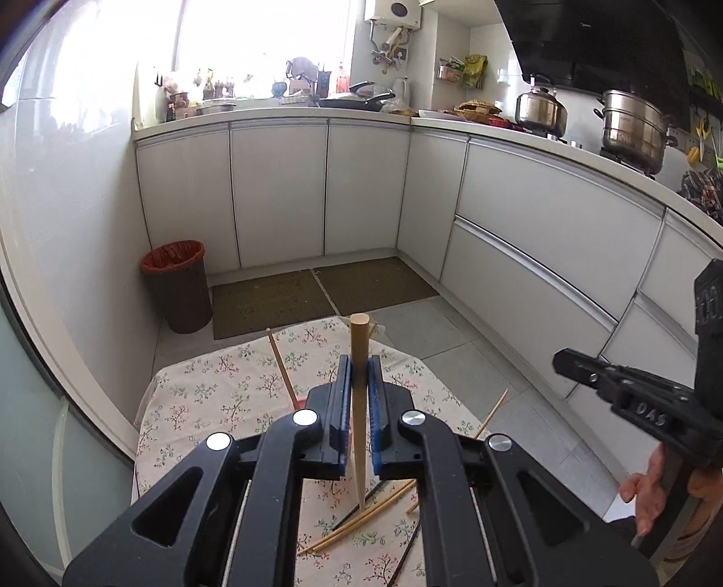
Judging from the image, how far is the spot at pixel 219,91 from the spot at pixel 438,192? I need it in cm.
132.6 centimeters.
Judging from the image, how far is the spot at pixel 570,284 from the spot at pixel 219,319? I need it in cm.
122.4 centimeters.
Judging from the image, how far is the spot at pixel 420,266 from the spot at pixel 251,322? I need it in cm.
83.5 centimeters.
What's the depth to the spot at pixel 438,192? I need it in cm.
107.5 centimeters.
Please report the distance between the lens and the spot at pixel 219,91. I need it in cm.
109.1 centimeters.
